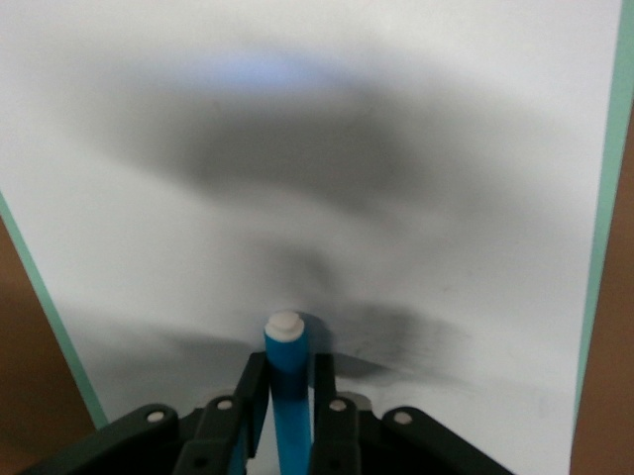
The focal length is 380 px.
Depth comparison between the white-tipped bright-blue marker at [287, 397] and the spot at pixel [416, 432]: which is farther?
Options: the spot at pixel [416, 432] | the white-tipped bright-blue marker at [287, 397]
the white-tipped bright-blue marker at [287, 397]

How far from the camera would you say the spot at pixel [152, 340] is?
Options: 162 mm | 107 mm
162 mm

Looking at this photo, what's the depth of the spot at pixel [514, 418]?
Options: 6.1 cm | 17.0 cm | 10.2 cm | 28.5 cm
17.0 cm

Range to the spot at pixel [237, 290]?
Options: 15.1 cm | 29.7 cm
15.1 cm

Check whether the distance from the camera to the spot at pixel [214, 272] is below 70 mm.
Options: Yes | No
No

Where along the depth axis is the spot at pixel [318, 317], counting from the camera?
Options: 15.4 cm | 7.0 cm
15.4 cm

